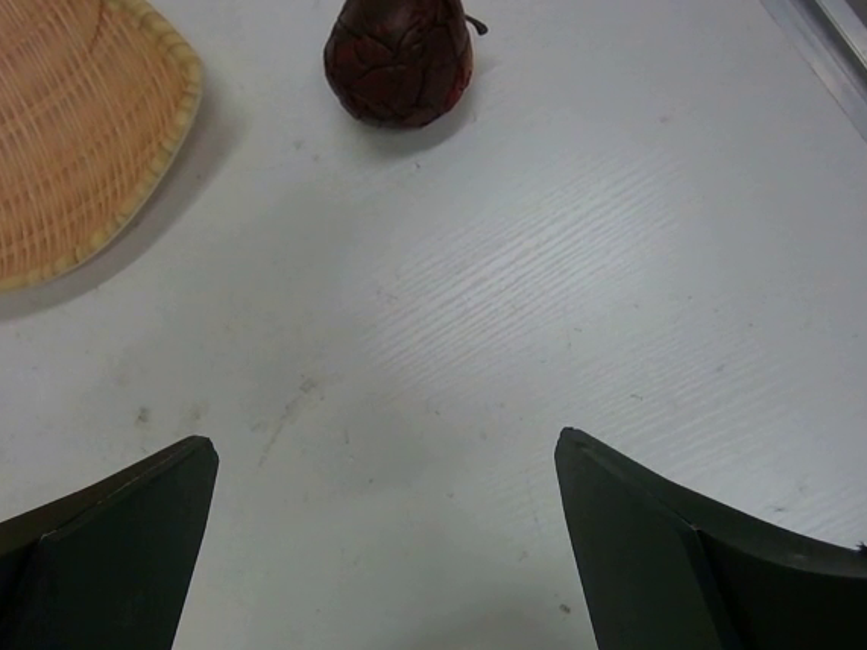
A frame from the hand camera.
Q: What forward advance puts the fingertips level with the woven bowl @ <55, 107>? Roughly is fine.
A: 26 cm
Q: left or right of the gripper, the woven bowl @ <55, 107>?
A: Left
